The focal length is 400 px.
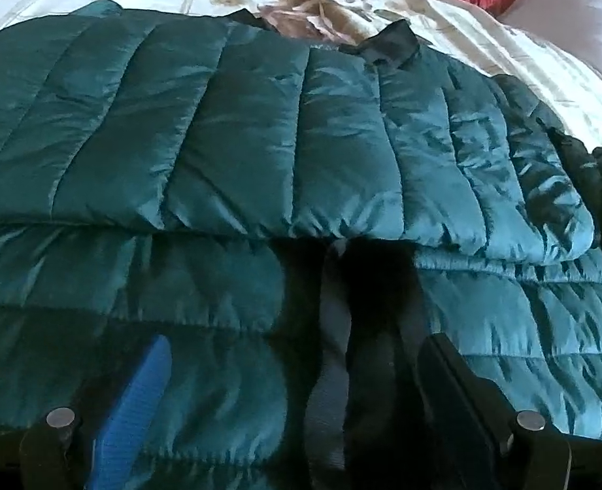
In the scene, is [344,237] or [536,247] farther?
[536,247]

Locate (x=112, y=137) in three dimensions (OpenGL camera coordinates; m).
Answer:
(-0.086, 0.049, -0.165)

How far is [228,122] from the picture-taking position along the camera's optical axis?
177 millimetres

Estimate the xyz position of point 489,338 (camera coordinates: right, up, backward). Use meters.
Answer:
(0.085, -0.042, -0.164)

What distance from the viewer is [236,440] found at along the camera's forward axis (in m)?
0.117

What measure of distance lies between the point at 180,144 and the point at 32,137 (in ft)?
0.256

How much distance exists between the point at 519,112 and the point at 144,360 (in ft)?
0.964

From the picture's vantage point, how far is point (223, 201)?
157 millimetres

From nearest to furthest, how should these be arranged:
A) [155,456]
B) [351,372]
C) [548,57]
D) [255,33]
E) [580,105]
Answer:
1. [155,456]
2. [351,372]
3. [255,33]
4. [580,105]
5. [548,57]

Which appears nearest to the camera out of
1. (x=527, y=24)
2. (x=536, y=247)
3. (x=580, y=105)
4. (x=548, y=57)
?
(x=536, y=247)

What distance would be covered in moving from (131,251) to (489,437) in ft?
0.462

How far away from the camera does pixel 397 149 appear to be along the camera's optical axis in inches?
7.64

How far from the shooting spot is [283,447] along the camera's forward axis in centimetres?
11.9

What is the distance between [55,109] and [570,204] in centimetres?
29.8

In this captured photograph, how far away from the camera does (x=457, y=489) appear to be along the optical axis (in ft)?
0.398

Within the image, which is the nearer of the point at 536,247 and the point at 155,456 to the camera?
the point at 155,456

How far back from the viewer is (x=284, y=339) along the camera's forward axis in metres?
0.144

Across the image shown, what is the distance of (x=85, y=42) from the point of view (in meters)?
0.196

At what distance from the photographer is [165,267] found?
152 millimetres

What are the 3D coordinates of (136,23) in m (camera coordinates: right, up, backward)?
(-0.105, 0.143, -0.216)

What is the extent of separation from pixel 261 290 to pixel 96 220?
0.074 m

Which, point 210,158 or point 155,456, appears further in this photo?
point 210,158

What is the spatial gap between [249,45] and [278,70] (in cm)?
3.1
